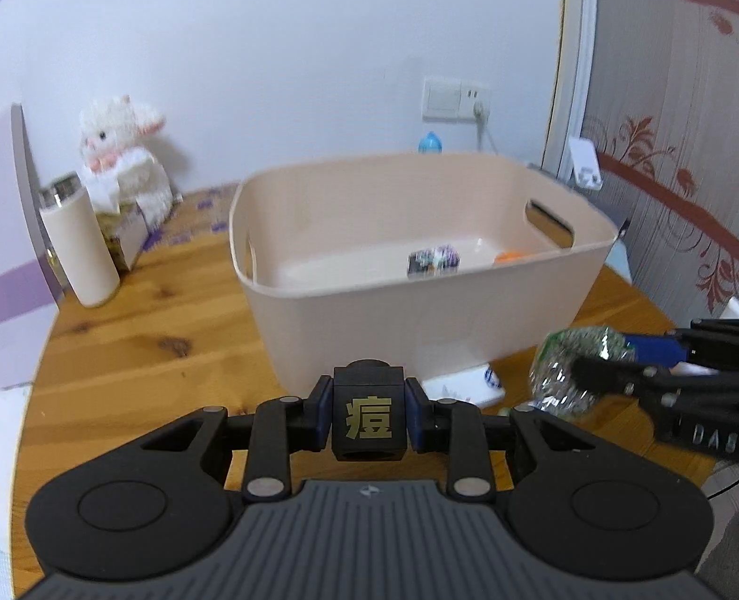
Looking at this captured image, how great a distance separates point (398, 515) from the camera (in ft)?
0.172

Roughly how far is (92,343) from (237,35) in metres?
0.514

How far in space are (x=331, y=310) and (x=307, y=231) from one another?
0.665ft

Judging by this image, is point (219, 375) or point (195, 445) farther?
point (219, 375)

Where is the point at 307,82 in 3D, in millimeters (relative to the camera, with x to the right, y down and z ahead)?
(-110, -389, 534)

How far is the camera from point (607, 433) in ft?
0.732

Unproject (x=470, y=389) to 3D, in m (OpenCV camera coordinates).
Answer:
(0.075, 0.067, 0.250)

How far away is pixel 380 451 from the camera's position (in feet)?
0.401

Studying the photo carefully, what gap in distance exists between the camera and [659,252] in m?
0.618

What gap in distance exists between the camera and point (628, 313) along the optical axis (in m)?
0.335

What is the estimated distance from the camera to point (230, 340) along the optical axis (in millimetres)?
302

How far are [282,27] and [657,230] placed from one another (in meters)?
0.895

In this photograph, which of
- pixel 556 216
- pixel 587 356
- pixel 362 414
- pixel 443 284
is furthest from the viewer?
pixel 556 216

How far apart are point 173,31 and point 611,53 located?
941 millimetres

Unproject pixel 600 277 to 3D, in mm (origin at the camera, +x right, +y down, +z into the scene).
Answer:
(302, -30, 389)

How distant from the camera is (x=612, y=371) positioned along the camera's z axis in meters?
0.131

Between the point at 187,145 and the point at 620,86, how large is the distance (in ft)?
3.155

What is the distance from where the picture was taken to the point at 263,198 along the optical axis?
31.5 centimetres

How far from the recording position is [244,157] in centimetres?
58.2

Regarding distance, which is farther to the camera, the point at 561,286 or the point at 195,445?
the point at 561,286

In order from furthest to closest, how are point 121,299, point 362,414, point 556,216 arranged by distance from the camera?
point 121,299 → point 556,216 → point 362,414

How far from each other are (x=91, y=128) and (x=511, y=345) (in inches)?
23.73

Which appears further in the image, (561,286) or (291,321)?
(561,286)
